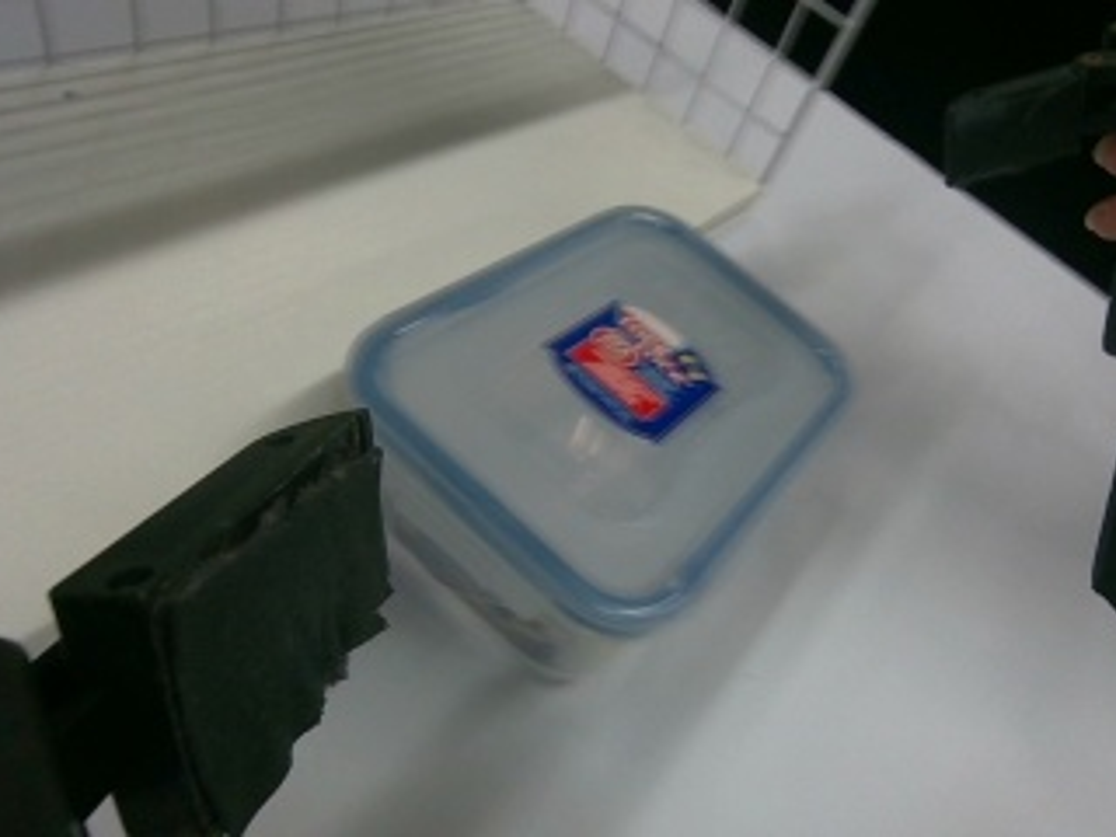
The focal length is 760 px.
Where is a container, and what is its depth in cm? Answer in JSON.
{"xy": [601, 392], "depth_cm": 17.8}
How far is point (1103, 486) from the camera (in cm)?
32.6
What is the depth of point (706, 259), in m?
0.231
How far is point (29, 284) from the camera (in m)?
0.178
